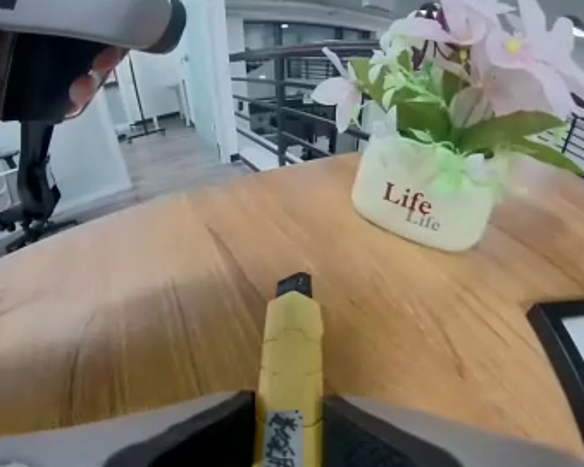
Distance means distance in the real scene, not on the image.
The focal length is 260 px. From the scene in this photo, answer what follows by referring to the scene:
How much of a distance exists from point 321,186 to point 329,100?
96 mm

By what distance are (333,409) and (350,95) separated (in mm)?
236

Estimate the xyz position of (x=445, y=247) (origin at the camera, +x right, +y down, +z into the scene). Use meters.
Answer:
(0.127, 0.009, 0.199)

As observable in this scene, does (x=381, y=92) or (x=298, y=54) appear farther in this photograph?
(x=298, y=54)

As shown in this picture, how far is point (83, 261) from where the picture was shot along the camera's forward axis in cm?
19.3

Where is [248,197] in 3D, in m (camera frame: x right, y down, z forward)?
(-0.046, -0.039, 0.275)

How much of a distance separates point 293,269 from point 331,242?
0.149 ft

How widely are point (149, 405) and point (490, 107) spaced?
24.6 centimetres

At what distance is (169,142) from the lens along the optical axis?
10.785 ft

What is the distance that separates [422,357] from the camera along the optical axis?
131mm

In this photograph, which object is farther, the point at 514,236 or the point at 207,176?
the point at 207,176

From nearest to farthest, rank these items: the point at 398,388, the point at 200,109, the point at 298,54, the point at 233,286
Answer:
the point at 398,388 → the point at 233,286 → the point at 298,54 → the point at 200,109

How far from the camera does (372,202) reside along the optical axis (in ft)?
0.737

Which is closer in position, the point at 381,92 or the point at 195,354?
the point at 195,354

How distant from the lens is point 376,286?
0.175m

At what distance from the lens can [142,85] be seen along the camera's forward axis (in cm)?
352.2

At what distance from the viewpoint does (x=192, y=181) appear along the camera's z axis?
224.6 centimetres

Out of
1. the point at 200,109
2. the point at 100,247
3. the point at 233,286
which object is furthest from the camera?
the point at 200,109

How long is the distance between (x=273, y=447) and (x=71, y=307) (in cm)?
17.4

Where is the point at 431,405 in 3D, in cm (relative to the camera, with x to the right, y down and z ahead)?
(7.4, 8.7, 10.8)

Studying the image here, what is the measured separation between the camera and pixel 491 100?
0.393 ft

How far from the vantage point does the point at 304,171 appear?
0.329 m

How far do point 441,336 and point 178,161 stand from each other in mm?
3006
